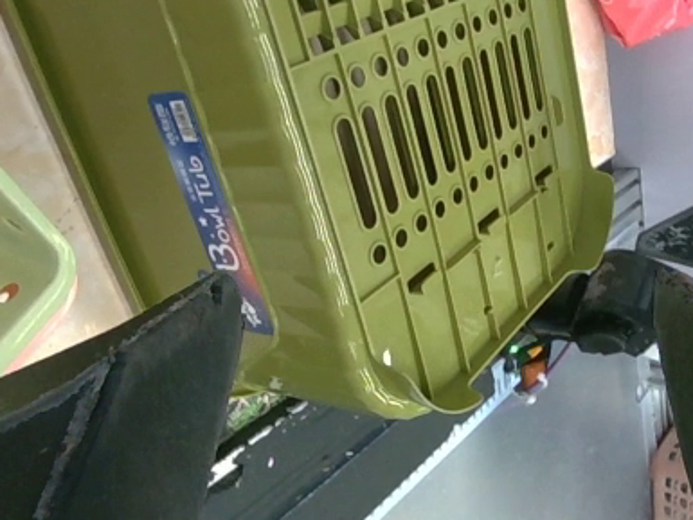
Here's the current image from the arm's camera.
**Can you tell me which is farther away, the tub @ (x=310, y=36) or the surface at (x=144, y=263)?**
the surface at (x=144, y=263)

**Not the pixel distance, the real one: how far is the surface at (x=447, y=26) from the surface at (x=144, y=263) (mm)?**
Estimated: 191 millimeters.

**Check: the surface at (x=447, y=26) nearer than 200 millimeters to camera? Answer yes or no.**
No

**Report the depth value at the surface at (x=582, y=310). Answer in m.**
0.59 meters, roughly.

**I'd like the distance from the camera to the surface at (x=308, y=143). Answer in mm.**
It's about 257 millimeters away.

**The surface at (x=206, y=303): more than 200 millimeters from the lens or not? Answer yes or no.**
No

